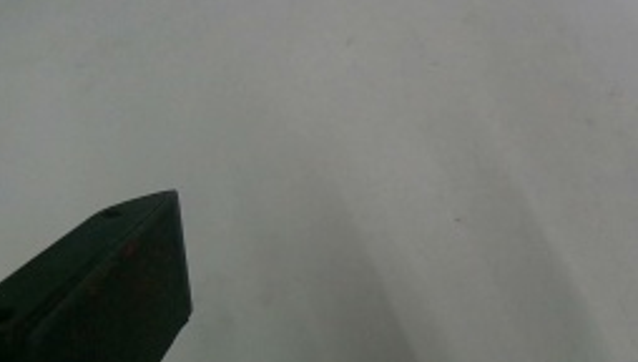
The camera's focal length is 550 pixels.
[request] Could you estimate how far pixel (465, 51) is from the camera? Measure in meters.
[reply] 0.162 m
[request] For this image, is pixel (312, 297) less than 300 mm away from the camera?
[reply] Yes
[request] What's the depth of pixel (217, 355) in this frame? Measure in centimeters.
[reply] 15.3 cm
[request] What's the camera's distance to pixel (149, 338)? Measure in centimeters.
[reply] 8.3 cm
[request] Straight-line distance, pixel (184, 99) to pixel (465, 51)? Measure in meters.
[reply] 0.088 m
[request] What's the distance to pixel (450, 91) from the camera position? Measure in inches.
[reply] 6.3 in
